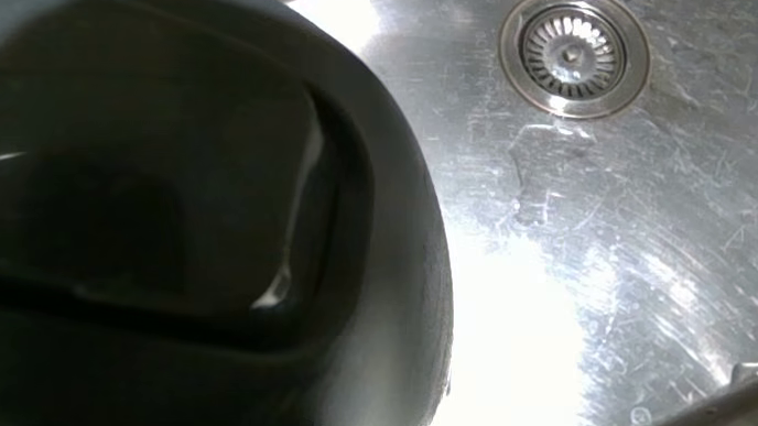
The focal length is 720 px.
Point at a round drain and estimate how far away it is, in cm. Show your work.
Pixel: (575, 63)
Endpoints: (500, 51), (647, 51)
Span in pixels = 647 − 500 = 147 px
Real span ≈ 11.6 cm
Distance from the camera = focal length × real span ÷ span in pixels = 720 × 11.6 ÷ 147 = 56.8 cm
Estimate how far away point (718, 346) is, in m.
0.490
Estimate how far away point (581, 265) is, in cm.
50.6
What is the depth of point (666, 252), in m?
0.512
